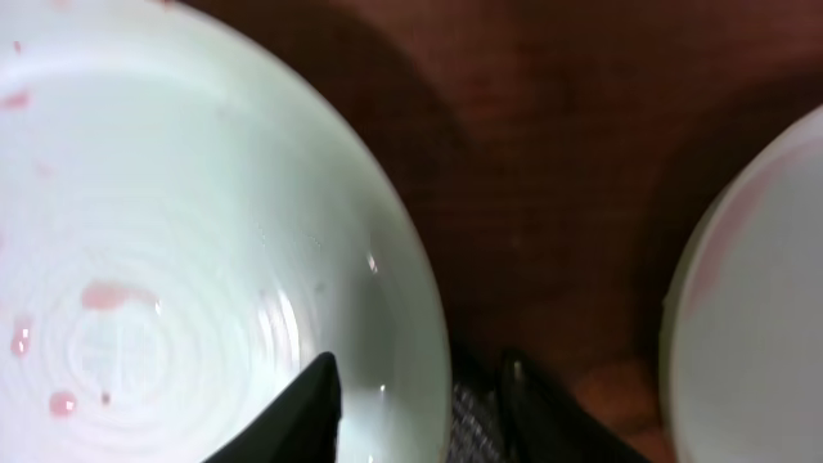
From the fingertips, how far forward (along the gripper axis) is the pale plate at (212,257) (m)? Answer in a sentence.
For the fingertips to be even with the pale plate at (212,257), the arm must advance 0.03 m.
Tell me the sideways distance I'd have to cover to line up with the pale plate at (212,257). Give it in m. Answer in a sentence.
For the fingers to line up with the pale plate at (212,257), the hand should shift 0.05 m left.
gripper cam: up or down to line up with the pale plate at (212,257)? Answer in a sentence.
To aim directly at the pale plate at (212,257), the end effector must shift, in its own camera frame, up.
